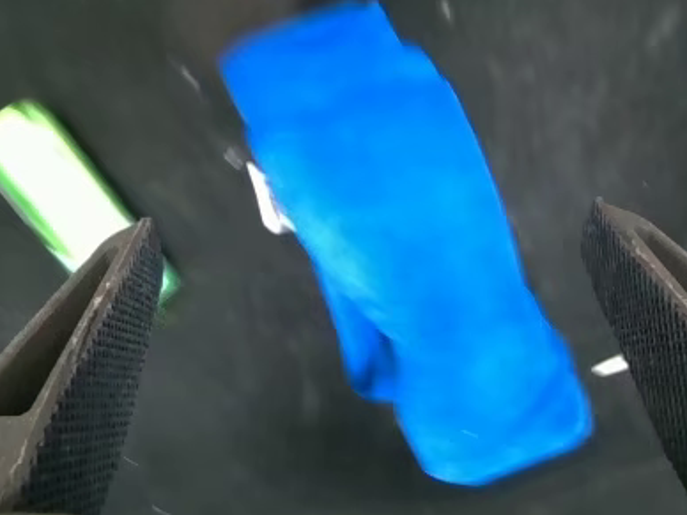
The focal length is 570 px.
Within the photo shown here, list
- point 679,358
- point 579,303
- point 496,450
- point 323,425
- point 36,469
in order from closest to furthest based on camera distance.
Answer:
point 36,469 < point 679,358 < point 496,450 < point 323,425 < point 579,303

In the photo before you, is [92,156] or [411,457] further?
[411,457]

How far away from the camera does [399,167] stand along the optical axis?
0.219m

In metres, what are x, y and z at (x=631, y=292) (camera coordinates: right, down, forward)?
(0.051, 0.006, 0.103)

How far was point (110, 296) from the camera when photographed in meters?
0.094

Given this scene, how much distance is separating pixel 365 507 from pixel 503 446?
0.081 metres

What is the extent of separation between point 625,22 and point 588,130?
0.192ft

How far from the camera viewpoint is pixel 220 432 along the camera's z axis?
250 millimetres

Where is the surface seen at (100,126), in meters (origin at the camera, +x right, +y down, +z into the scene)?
(-0.096, -0.051, 0.220)

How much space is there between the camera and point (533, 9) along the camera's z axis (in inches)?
10.85

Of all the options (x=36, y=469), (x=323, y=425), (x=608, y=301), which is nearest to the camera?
(x=36, y=469)

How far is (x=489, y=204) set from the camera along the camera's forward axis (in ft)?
0.756

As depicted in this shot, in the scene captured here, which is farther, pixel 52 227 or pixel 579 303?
pixel 579 303

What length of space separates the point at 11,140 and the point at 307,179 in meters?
0.105

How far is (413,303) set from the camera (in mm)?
216

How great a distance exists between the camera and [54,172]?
0.200 meters

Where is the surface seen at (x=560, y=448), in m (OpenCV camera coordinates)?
(0.091, 0.080, 0.243)

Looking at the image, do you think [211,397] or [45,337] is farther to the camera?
[211,397]

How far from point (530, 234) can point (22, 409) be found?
0.256m

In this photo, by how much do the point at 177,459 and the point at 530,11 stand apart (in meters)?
0.263

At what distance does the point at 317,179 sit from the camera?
0.705ft

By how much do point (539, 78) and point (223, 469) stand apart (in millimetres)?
236

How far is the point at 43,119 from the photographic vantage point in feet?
0.649
